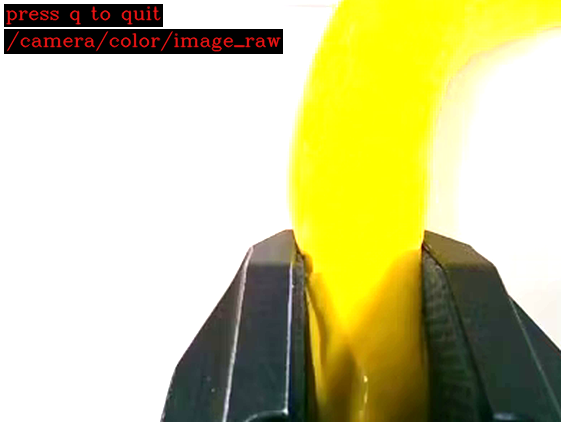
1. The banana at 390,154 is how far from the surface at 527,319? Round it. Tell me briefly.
Measured in 3D, the distance from the surface at 527,319 to the banana at 390,154 is 3 centimetres.
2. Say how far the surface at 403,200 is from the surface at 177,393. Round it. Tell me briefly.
Straight-line distance, the surface at 403,200 to the surface at 177,393: 4 centimetres.
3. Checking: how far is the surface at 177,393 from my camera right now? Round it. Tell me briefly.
The depth of the surface at 177,393 is 6 centimetres.
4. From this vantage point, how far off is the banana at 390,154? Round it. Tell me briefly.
From the viewpoint of this photo, the banana at 390,154 is 9 centimetres away.
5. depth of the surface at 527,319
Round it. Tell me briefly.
In this image, the depth of the surface at 527,319 is roughly 7 centimetres.
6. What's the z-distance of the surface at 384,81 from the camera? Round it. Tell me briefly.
Looking through the camera, the surface at 384,81 is about 9 centimetres away.
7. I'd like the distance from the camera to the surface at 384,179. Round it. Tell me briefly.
Relative to the camera, the surface at 384,179 sits at a depth of 8 centimetres.
